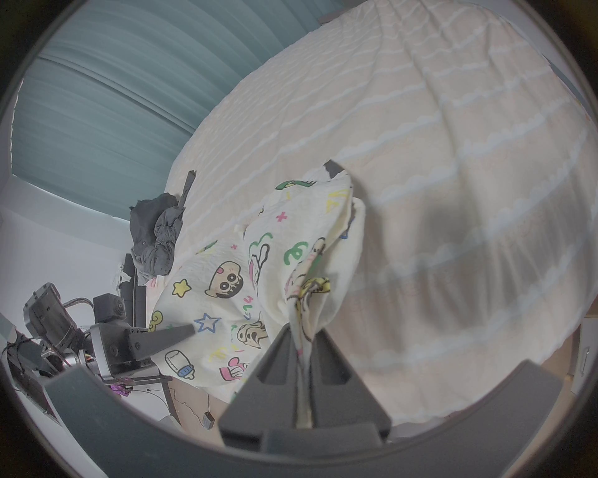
deeper object, the spot at pixel (163, 235) vs the spot at pixel (171, 189): The spot at pixel (171, 189).
depth reading for the spot at pixel (362, 136): 0.185 m.
the spot at pixel (366, 345) distance to camera: 0.129 m.
nearer of the spot at pixel (166, 133) and the spot at pixel (357, 317): The spot at pixel (357, 317).
